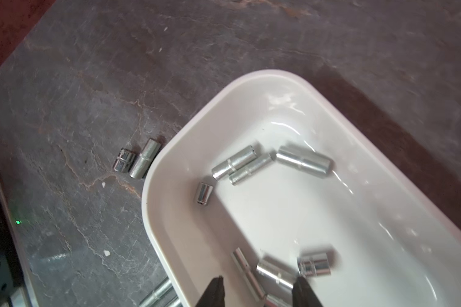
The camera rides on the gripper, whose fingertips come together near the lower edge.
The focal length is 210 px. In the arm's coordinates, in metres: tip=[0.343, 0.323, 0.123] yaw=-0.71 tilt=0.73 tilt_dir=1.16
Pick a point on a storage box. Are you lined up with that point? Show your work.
Storage box: pixel (155, 196)
Going straight down, the gripper lands at: (285, 257)
Gap right in the image ≈ -0.106 m
Gap up in the image ≈ 0.050 m
Image right, in the arm's axes = (cos(yaw), sin(yaw)) = (cos(-0.71), sin(-0.71)) = (0.758, -0.652)
Image up, in the arm's axes = (-sin(yaw), cos(yaw)) = (0.652, 0.758)
Move = gap right × image right + gap up × image up = -0.106 × (0.758, -0.652) + 0.050 × (0.652, 0.758) = (-0.048, 0.107) m
New position = tip + move = (0.343, 0.323) + (-0.048, 0.107) = (0.295, 0.430) m
Distance to move = √((-0.048)² + 0.107²) = 0.117 m
Lined up (within 0.02 m)? 0.117 ≥ 0.02, so no
